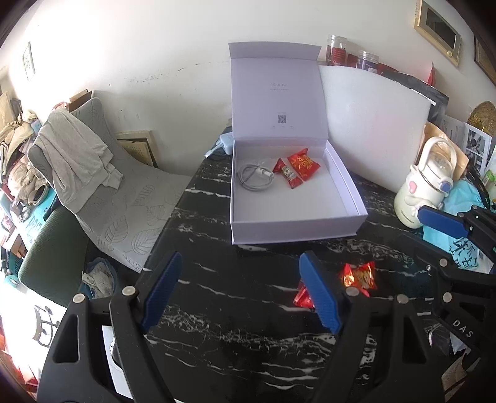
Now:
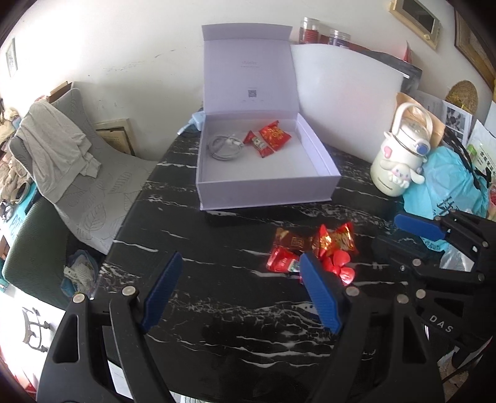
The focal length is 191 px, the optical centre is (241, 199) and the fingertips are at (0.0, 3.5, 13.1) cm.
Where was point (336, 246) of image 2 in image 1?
[358, 285]
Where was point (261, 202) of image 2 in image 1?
[290, 238]
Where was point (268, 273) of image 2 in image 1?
[294, 308]
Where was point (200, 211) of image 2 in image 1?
[231, 245]
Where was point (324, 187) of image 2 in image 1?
[351, 224]
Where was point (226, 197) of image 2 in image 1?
[258, 235]
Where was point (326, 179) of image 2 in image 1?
[354, 218]
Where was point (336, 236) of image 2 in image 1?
[358, 274]
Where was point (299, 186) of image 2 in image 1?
[328, 225]
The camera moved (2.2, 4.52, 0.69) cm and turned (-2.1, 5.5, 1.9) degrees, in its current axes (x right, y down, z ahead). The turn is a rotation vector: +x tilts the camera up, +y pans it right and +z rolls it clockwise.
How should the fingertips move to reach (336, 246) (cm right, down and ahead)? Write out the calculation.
Same point in image 1: (358, 285)
Lens distortion: too large to triangulate
Depth ≈ 22.3 cm
Right of the camera ≈ 12.5 cm
Down from the camera ≈ 6.2 cm
Offset = (right, down, depth) - fingertips = (12.5, 6.2, 22.3) - (0.0, 3.5, 13.1) = (12.5, 2.7, 9.2) cm
If I closed now, would that point be between the fingertips? no
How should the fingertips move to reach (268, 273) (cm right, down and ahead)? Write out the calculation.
Same point in image 1: (294, 308)
Lens distortion: too large to triangulate
Depth ≈ 23.3 cm
Right of the camera ≈ 3.5 cm
Down from the camera ≈ 9.7 cm
Offset = (right, down, depth) - fingertips = (3.5, 9.7, 23.3) - (0.0, 3.5, 13.1) = (3.5, 6.2, 10.2) cm
If I closed now, would that point be between the fingertips? no
